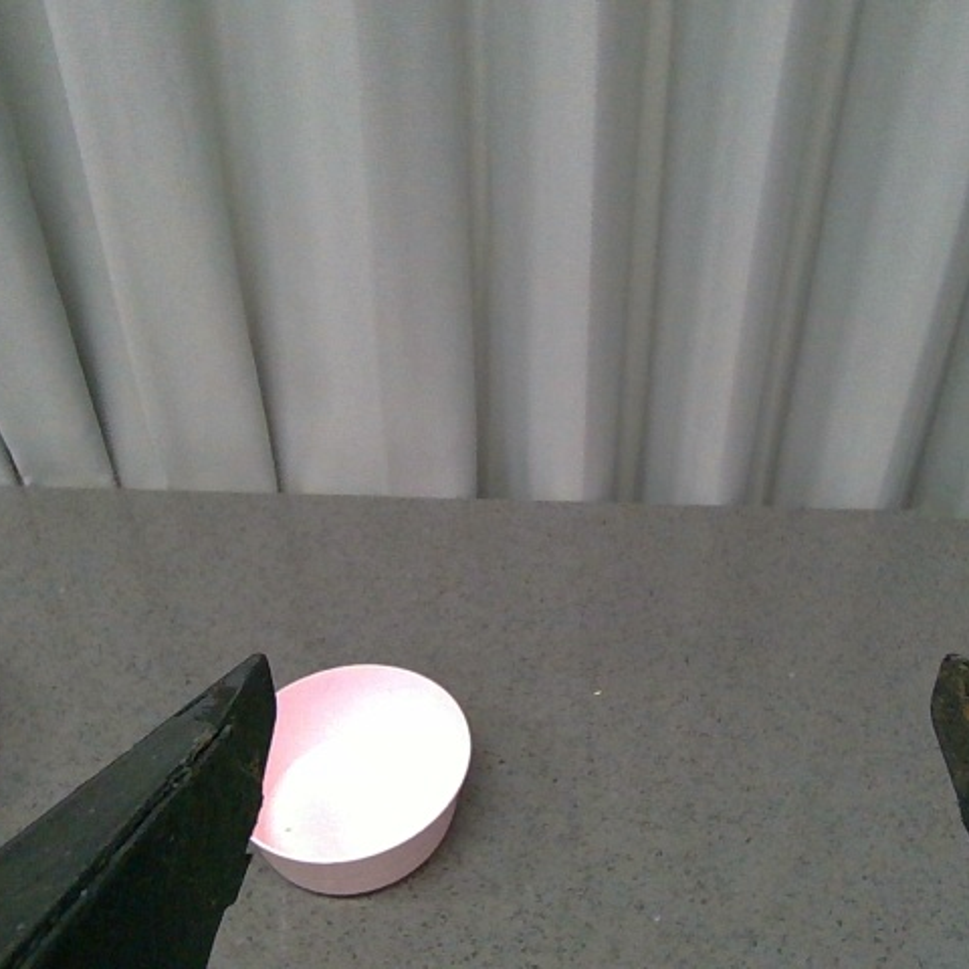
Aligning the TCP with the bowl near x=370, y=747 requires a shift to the left.
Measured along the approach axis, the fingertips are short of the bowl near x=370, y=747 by 25.2 centimeters.
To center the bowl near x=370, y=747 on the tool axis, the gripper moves 9.6 centimeters left and 29.0 centimeters down.
